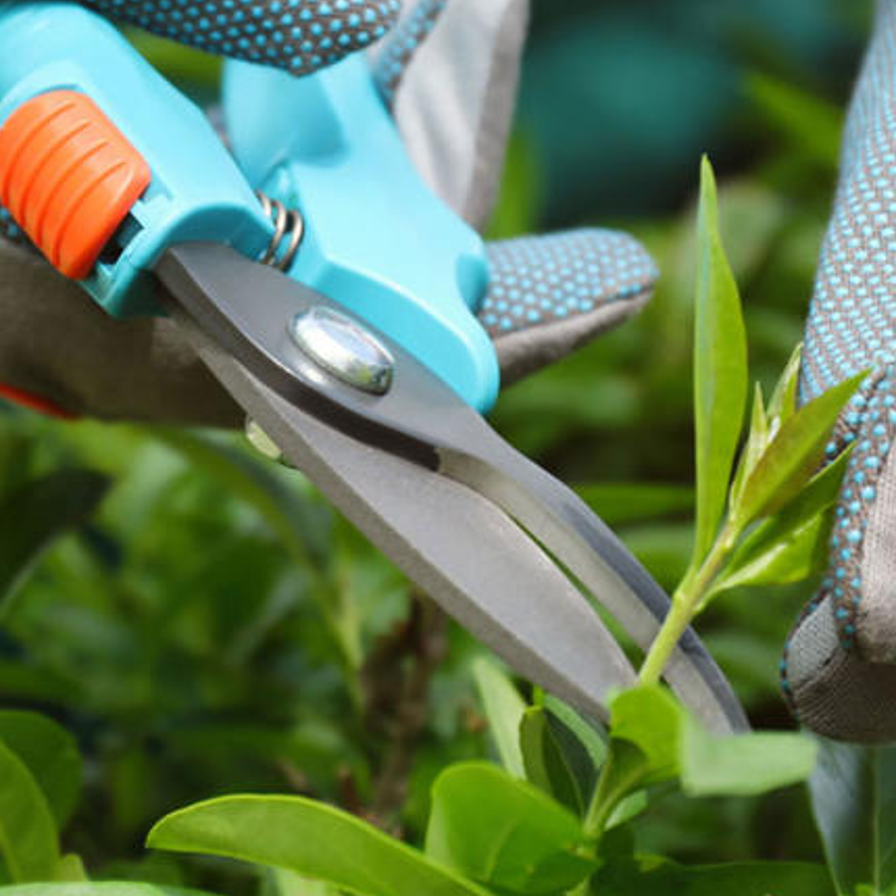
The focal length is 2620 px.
Determine the physical width of the shear blade at (438, 494). Reply in plain English. Approximately 0.7 inches.
If you measured the shear blade at (438, 494) with a tape, what would you get along its longest side? Reply in plain English. About 3.2 inches, I think.
How far is the shear blade at (438, 494) from me, looking through this camera? Reply in plain English. Somewhere near 11.4 inches.
